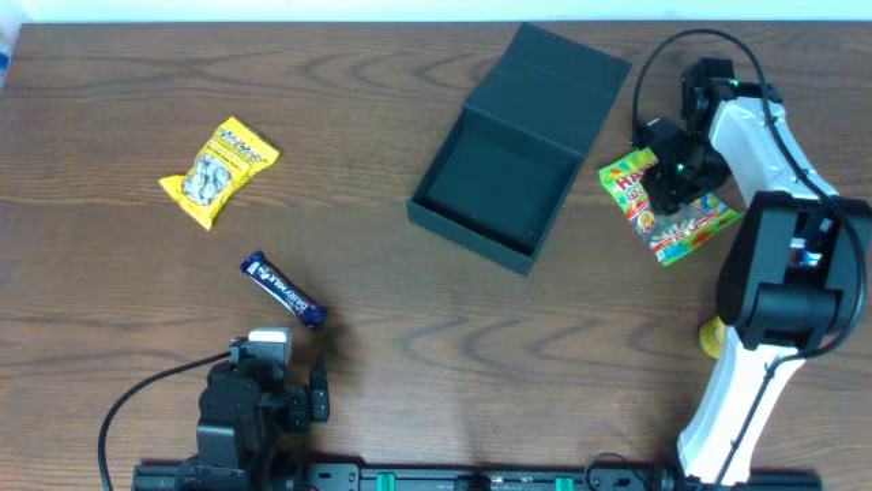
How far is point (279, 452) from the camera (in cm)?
71.8
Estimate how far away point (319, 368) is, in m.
0.74
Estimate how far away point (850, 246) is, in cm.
51.0
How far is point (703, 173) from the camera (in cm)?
79.1
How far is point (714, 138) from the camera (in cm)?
67.3
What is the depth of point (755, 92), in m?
0.67
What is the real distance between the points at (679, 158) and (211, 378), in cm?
63.9
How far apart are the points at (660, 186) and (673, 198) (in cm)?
2.4
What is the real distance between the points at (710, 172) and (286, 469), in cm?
63.0
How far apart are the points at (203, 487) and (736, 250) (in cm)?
54.4
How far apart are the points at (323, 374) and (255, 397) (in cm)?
13.4
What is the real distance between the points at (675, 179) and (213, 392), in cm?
62.6
